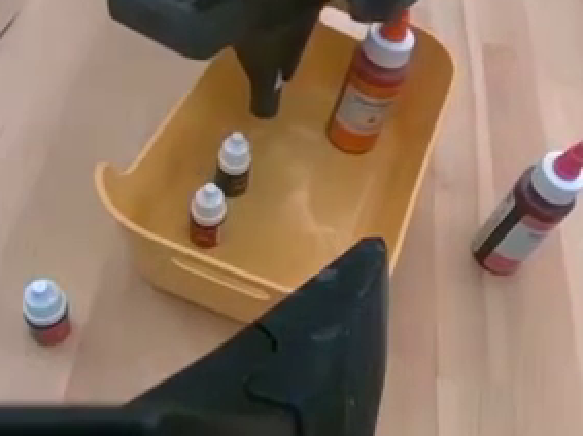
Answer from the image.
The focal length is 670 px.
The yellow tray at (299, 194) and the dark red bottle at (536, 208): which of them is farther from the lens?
the yellow tray
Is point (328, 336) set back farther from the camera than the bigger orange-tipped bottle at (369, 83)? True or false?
false
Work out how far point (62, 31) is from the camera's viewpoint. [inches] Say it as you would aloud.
eighteen inches
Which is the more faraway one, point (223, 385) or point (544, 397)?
point (544, 397)
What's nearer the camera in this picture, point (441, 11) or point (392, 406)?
point (392, 406)
